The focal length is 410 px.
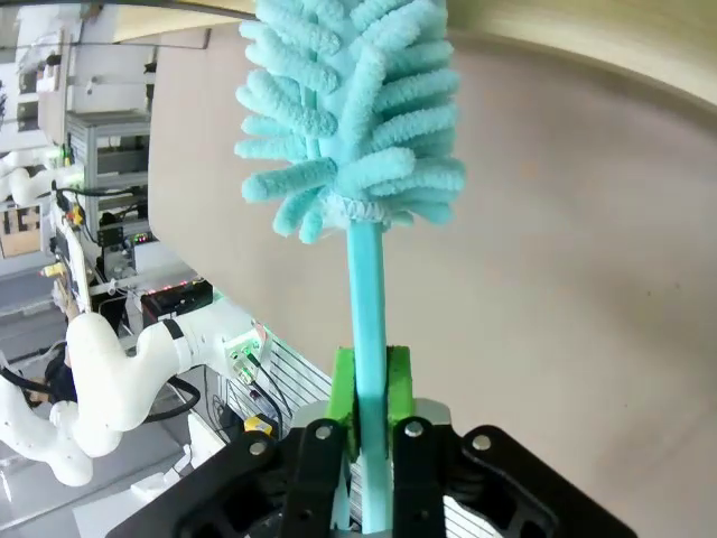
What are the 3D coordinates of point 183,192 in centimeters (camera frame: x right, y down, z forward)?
(-32.1, -15.3, 68.9)

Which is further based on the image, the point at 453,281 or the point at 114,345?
the point at 114,345

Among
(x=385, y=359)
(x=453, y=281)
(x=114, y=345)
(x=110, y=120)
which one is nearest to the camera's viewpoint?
(x=385, y=359)

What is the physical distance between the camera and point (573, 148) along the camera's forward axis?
0.916 feet

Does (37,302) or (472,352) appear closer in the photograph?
(472,352)

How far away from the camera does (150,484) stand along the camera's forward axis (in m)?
0.993

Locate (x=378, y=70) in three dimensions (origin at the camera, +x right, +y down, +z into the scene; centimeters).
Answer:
(0.5, -5.4, 9.6)

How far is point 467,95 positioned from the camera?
325 mm

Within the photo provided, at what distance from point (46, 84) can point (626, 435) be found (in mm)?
2504

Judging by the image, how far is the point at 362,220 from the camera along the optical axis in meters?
0.110

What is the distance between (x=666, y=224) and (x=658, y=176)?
37 millimetres

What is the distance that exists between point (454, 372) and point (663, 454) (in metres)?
0.236

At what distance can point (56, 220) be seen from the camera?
86.17 inches

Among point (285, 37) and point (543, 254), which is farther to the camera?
point (543, 254)

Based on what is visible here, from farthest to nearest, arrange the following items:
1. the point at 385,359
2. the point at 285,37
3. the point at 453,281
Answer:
the point at 453,281, the point at 385,359, the point at 285,37

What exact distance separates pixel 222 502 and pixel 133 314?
2898mm

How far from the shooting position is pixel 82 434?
0.709 metres

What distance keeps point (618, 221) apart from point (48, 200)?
10.286 ft

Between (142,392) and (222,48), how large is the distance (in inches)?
23.84

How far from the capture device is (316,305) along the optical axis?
0.518 meters

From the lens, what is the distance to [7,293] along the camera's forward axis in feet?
13.317

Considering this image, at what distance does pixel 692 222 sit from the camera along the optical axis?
22.7 centimetres

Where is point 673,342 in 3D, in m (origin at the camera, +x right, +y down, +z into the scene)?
(0.258, 0.055, 0.254)
